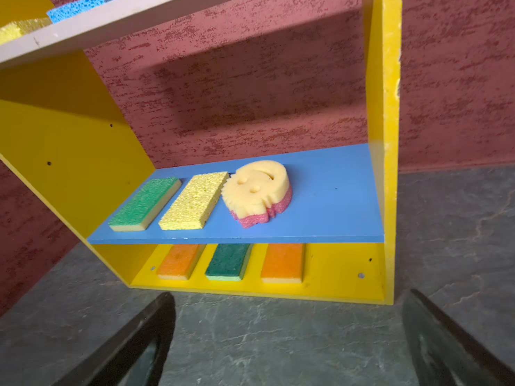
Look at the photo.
1. How far is the fingertip position from the blue sponge at (79, 4)?
1. 65 centimetres
2. 14 centimetres
3. 30 centimetres
4. 6 centimetres
3
2. Estimate the distance from the camera to the orange sponge at (283, 262).
1. 73 centimetres
2. 41 centimetres
3. 130 centimetres
4. 233 centimetres
2
3. How big is the sideways gap from the hand to the yellow bottom board at (336, 263), and which way?
1. right 9 centimetres
2. left 9 centimetres
1
4. how far is the yellow sponge at (188, 214) off the gripper centerline, left or right?
1. left 15 centimetres
2. right 15 centimetres
1
5. how far ahead along the gripper direction is the yellow bottom board at (336, 263)
1. 23 centimetres
2. 11 centimetres
1
